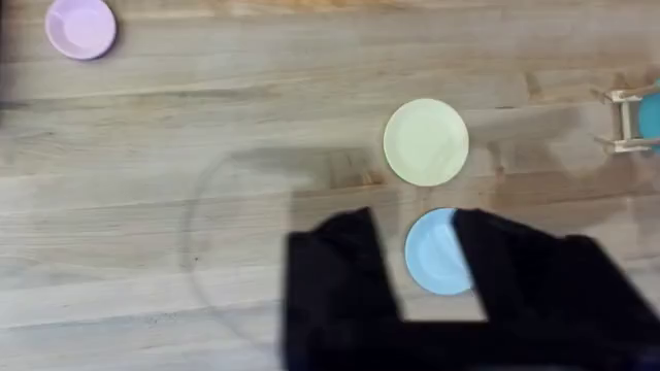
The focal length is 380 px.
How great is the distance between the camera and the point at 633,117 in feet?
1.699

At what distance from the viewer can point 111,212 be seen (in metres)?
0.468

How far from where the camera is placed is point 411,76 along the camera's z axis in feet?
1.639

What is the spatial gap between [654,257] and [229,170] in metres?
0.600

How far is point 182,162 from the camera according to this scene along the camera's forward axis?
0.475 metres

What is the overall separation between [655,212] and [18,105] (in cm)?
85.3

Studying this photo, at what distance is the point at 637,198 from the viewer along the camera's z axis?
20.73 inches

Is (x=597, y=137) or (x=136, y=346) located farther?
(x=597, y=137)

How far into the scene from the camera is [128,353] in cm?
47.1

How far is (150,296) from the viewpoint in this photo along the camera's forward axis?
18.61 inches

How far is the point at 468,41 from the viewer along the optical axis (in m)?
0.506

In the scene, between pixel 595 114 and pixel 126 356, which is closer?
pixel 126 356

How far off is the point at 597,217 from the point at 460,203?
0.651 ft

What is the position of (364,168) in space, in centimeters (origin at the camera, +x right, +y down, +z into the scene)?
(4.9, -2.7, 49.5)

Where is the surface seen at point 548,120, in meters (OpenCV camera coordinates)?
(0.303, -0.095, 0.515)

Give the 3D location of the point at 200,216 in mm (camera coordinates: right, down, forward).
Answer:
(-161, 35, 477)

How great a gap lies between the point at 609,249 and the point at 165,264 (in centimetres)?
60.1

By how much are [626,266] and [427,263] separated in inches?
11.33

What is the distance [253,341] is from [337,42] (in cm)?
40.3

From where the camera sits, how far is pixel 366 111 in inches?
19.47
